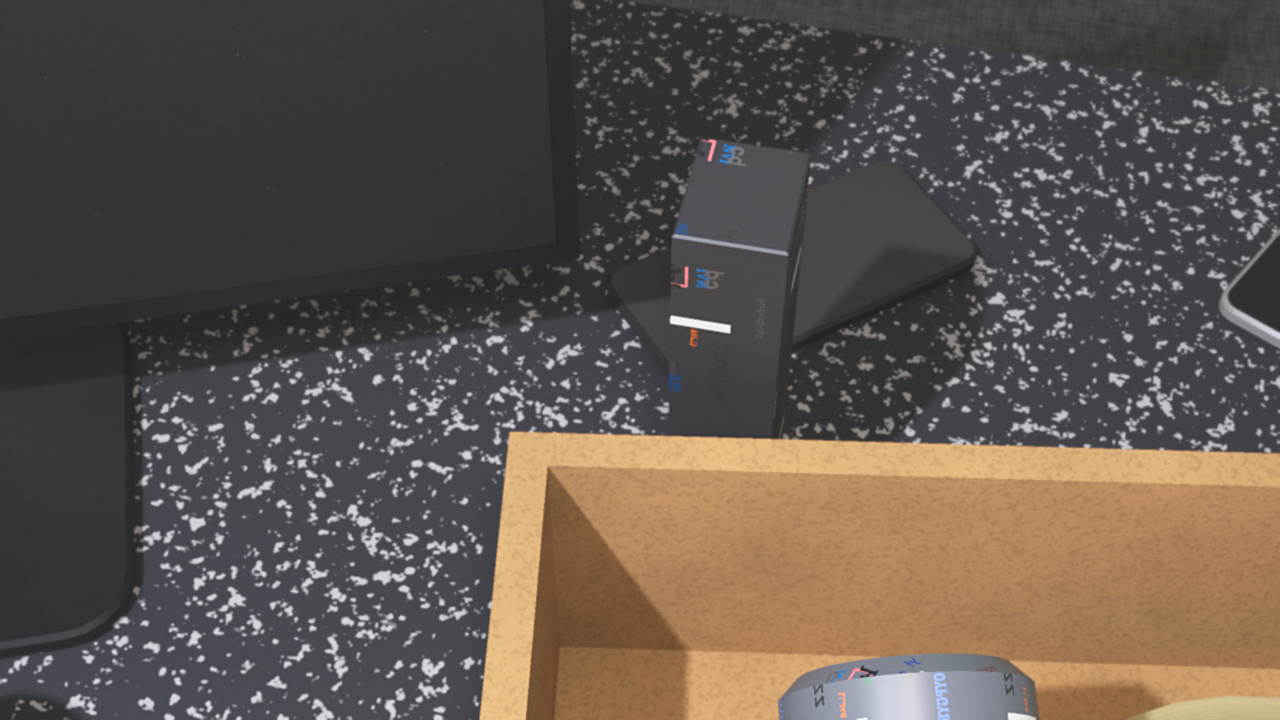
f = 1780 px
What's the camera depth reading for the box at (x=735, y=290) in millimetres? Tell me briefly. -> The depth at the box at (x=735, y=290) is 576 millimeters.
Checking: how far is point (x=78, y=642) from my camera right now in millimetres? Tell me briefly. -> In camera coordinates, point (x=78, y=642) has a depth of 684 millimeters.
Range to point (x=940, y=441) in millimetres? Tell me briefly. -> From the lens, point (x=940, y=441) is about 750 millimeters away.
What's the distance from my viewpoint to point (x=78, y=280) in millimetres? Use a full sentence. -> Seen from the camera, point (x=78, y=280) lies at a depth of 649 millimeters.
